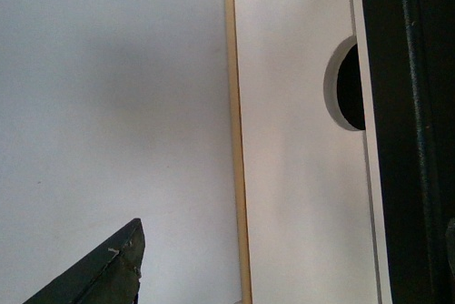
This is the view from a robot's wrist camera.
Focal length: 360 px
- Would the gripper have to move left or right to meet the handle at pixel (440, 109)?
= right
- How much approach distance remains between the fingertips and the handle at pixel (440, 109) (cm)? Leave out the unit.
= 0.6
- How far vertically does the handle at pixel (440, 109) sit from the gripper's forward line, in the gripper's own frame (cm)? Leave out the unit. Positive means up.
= 3.4
